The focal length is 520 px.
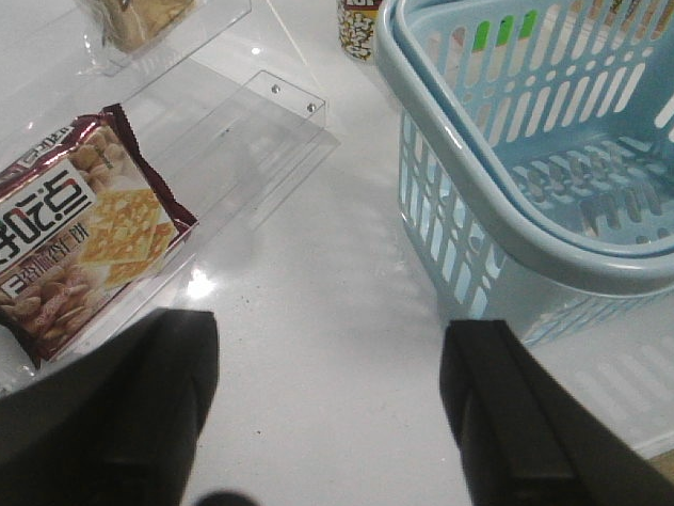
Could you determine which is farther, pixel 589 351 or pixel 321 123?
pixel 321 123

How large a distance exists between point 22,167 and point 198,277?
148 millimetres

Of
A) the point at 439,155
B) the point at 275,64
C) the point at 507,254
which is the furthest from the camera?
the point at 275,64

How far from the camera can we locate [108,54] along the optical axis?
1.257 feet

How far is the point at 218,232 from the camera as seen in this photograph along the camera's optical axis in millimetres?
444

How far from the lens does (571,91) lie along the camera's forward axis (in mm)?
440

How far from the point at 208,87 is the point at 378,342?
12.86 inches

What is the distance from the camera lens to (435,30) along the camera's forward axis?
33.9 cm

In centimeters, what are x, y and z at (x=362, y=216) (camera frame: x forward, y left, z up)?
(45.5, -2.2, 3.2)

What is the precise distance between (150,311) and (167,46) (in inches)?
8.04

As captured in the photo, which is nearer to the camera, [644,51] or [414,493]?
[414,493]

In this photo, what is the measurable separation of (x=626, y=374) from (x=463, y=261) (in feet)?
0.51

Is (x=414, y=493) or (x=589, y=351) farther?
(x=589, y=351)

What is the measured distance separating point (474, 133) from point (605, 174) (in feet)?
0.93

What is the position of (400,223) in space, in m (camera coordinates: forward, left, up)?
(0.451, -0.055, 0.025)

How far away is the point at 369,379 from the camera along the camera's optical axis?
37.9 centimetres

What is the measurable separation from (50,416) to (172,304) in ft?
1.13

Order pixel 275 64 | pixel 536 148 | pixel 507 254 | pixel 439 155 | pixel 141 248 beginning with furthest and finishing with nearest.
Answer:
pixel 275 64 > pixel 536 148 > pixel 141 248 > pixel 439 155 > pixel 507 254

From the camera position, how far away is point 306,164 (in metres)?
0.49

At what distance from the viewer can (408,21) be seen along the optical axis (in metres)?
0.32

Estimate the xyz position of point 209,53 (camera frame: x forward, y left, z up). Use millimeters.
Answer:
(570, 141, 219)

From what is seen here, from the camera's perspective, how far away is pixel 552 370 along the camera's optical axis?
15.06 inches

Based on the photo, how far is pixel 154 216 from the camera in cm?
38.4
